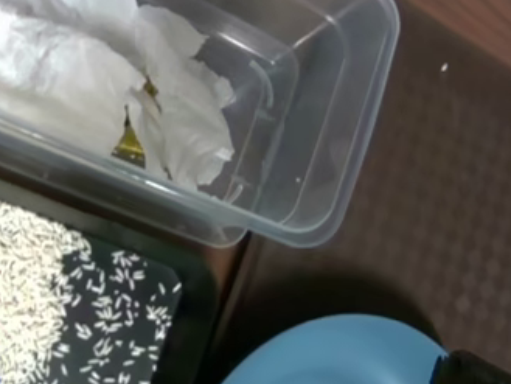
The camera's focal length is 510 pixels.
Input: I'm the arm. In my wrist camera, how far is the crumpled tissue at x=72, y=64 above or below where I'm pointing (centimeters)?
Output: up: 2.9 centimetres
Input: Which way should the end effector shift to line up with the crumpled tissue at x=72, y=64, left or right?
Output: left
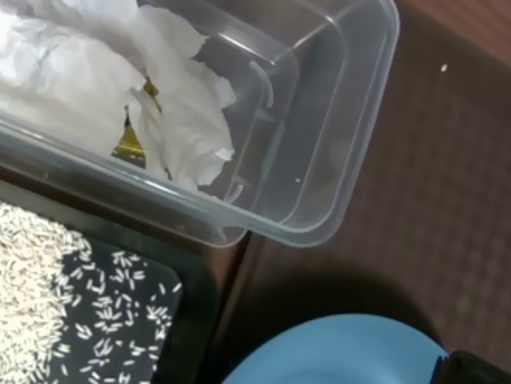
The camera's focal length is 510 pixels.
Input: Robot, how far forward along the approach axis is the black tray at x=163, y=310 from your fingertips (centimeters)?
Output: 16.8 centimetres
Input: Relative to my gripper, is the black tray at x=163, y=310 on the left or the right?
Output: left
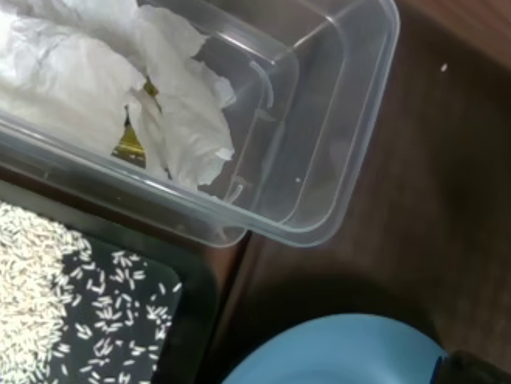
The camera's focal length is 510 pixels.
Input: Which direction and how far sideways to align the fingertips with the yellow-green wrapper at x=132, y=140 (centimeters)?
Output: left: 3.9 centimetres
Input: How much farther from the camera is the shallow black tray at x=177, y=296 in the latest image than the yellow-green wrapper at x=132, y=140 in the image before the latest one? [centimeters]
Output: 5.1 centimetres
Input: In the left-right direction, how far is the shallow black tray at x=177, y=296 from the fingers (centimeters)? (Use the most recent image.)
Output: left: 2.1 centimetres
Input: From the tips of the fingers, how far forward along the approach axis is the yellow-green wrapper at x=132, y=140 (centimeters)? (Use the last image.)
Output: 16.5 centimetres
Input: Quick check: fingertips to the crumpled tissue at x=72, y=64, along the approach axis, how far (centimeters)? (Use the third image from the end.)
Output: 15.8 centimetres
